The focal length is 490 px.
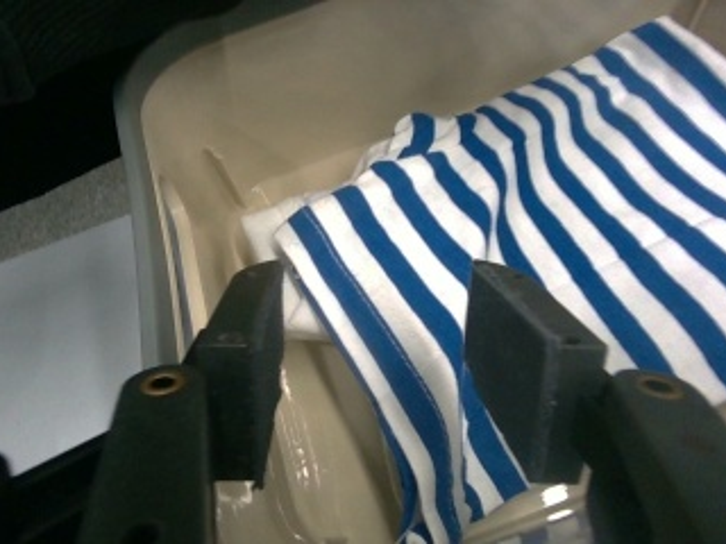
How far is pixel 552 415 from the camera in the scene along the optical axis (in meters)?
0.075

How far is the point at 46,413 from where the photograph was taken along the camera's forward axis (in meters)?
0.196

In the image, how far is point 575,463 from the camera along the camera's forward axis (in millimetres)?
77

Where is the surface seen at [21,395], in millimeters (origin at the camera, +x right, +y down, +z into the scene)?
(-147, 53, 201)

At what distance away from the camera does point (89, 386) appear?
0.655ft

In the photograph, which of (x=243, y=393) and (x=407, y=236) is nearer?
(x=243, y=393)

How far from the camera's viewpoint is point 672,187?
0.195 metres

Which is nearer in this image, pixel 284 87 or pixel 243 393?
pixel 243 393

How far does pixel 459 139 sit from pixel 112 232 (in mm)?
173

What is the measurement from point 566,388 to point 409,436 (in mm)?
65

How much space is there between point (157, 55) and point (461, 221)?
125 mm

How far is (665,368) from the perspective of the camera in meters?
0.154

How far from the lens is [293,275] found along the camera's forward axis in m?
0.168

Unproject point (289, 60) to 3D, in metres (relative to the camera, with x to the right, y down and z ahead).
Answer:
(-0.030, -0.086, 0.197)

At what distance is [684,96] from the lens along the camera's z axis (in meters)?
0.217

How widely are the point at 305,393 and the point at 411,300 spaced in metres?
0.060

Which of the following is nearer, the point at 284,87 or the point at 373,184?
the point at 373,184
